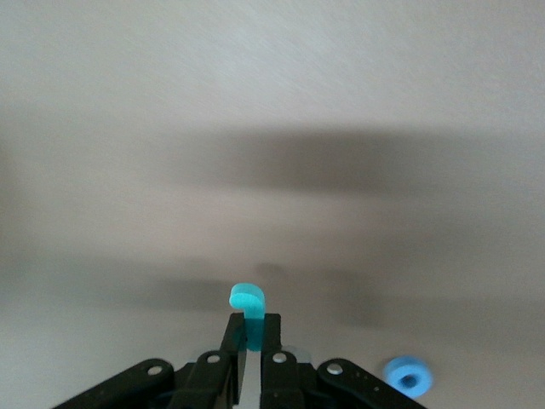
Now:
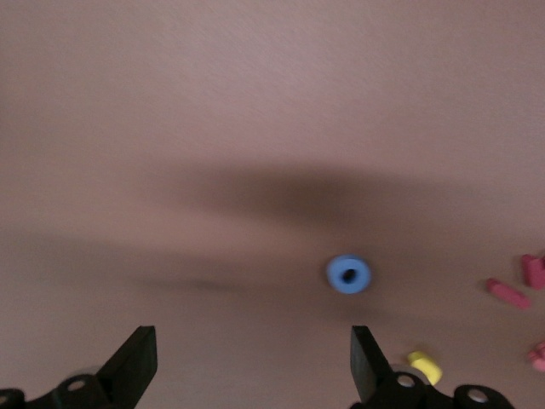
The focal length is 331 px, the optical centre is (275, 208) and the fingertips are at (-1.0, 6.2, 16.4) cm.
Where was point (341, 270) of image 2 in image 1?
[400, 377]
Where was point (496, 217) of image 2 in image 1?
out of view
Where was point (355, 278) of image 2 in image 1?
[415, 383]
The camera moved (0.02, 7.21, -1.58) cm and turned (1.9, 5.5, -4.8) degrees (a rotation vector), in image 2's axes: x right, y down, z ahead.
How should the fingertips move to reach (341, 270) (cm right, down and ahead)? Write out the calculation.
Same point in image 1: (400, 377)
Lens distortion: small
Corrected for the turn = (400, 377) rotated by (-1.9, -5.5, 4.8) degrees = (352, 394)
Parallax in y = 394 − 270 = 124 px
Pixels from centre = 394 − 208 = 186 px
Depth = (focal length × move down − pixels from centre × move ahead) ÷ parallax = (331 × 7.21 − 186 × (-1.58)) ÷ 124 = (2386.51 − (-293.88)) ÷ 124 = 2680.39 ÷ 124 = 21.6 cm
Right of the camera = (x − centre x) × depth ÷ focal length = (341 − 275) × 21.6 ÷ 331 = 4.3 cm
Down from the camera = (y − centre y) × depth ÷ focal length = (270 − 208) × 21.6 ÷ 331 = 4.0 cm
Offset = (right, down, depth) − fingertips = (4.3, 4.0, 21.6) − (-1.0, 6.2, 16.4) = (5.3, -2.2, 5.2) cm
Between the fingers? no
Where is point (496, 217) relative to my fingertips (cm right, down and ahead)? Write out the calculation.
Same point in image 1: out of view, so can't triangulate
Estimated depth ≈ 20.8 cm
Right of the camera ≈ 14.1 cm
Down from the camera ≈ 0.6 cm
Offset = (right, down, depth) − fingertips = (14.1, 0.6, 20.8) − (-1.0, 6.2, 16.4) = (15.1, -5.6, 4.4) cm
Between the fingers? no
